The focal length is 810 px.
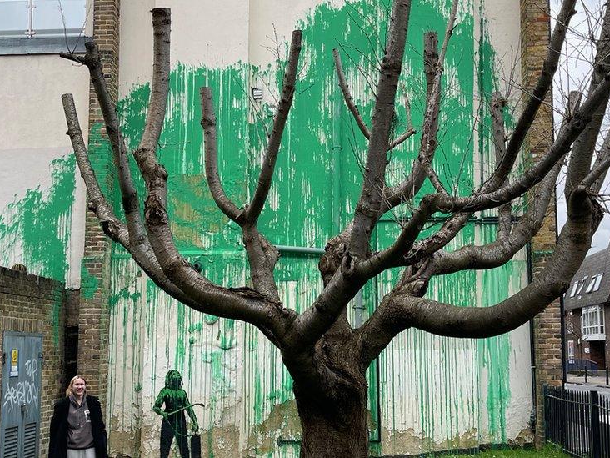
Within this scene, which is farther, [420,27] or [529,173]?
[420,27]

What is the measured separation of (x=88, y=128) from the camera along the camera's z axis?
46.9 feet

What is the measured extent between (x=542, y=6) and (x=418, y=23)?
2170 millimetres

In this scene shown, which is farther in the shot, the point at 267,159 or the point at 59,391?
the point at 59,391

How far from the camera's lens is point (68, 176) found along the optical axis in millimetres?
14393

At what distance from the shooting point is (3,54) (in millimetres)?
14732

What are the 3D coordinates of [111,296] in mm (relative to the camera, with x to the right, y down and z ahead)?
(-3373, 1175, 14063)

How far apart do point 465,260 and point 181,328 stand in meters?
7.53

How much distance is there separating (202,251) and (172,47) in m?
3.80

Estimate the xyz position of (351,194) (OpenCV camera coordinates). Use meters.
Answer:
(0.82, -0.61, 14.43)

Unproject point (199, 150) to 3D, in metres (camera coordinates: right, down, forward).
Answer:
(-1.86, -1.39, 14.31)

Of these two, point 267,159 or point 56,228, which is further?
point 56,228

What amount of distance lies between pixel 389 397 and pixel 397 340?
38.5 inches

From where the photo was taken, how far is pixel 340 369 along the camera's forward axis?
6.68 meters

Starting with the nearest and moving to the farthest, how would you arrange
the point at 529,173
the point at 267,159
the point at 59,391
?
1. the point at 529,173
2. the point at 267,159
3. the point at 59,391

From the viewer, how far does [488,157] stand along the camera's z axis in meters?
14.5

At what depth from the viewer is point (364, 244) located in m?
5.81

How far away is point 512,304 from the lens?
5826mm

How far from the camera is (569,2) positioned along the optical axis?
5.31 m

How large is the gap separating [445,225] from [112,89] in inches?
340

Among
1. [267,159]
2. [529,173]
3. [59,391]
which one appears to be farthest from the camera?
[59,391]

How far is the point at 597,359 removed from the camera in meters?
62.6

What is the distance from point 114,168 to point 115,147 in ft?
25.6
